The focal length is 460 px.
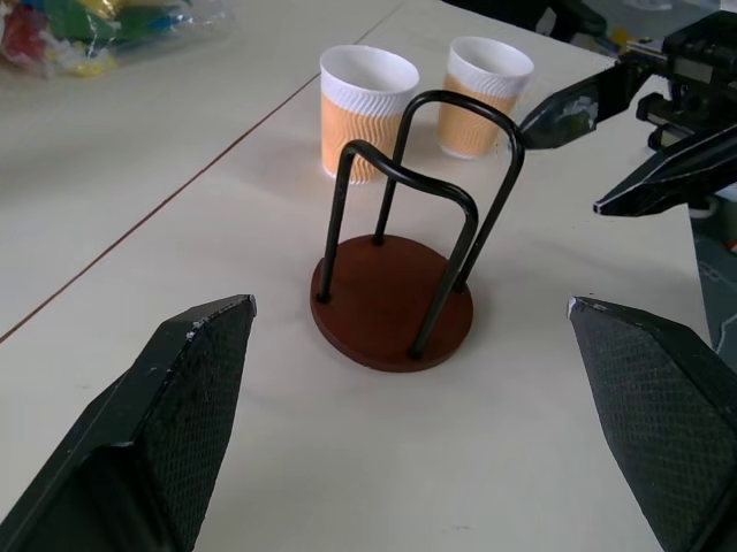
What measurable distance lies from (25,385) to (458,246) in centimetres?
21.2

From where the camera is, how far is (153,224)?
29.0 centimetres

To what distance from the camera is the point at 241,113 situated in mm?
387

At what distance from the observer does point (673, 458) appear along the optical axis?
0.068 meters

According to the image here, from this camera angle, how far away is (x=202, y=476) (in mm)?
73

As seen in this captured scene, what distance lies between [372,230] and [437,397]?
0.418 ft

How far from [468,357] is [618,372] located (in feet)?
0.605

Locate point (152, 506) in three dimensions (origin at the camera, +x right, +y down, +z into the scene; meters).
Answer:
(-0.029, 0.031, 0.061)

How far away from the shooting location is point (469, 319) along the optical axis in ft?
0.891

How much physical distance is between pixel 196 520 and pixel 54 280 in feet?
0.776

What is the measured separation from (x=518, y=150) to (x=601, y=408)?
149 mm

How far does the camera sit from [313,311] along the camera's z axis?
0.847ft

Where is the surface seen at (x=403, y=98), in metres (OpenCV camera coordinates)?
(0.024, -0.120, 0.302)

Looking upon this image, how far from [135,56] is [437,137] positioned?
0.937 feet

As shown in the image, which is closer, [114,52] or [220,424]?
[220,424]

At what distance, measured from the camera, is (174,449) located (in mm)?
64

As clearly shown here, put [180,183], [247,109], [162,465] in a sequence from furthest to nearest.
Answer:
[247,109]
[180,183]
[162,465]

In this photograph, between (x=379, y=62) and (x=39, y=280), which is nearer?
(x=39, y=280)

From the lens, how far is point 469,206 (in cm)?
17.1

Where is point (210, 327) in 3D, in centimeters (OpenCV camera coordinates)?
(-2.7, 0.8, 7.7)

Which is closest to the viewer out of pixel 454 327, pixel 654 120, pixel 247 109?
pixel 654 120

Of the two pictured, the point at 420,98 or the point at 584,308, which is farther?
the point at 420,98

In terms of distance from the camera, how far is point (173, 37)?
17.15 inches
